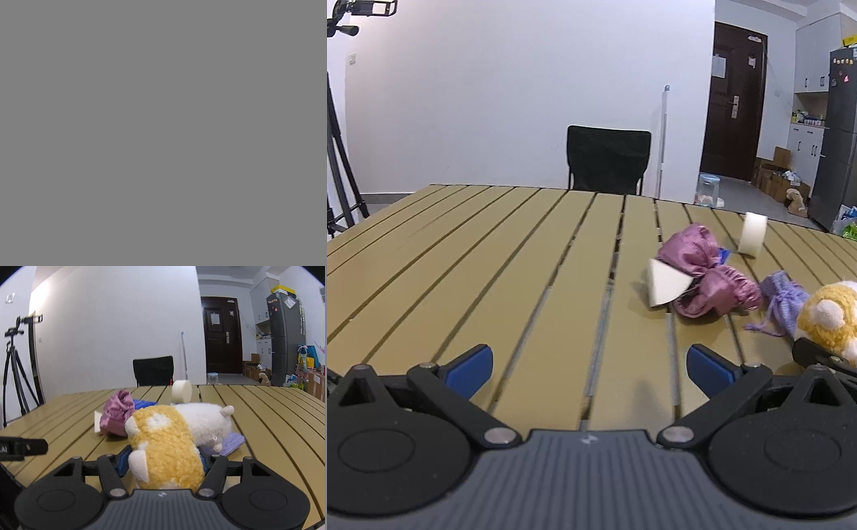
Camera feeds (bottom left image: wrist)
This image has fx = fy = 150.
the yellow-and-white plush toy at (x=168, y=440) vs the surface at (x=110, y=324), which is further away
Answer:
The surface at (x=110, y=324) is the more distant one.
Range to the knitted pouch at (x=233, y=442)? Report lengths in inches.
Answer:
That's 6.9 inches.
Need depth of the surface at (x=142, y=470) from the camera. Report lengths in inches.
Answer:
Its depth is about 3.4 inches.
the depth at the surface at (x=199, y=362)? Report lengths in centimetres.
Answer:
About 160.1 centimetres from the camera.
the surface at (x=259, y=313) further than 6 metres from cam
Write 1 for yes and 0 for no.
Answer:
0
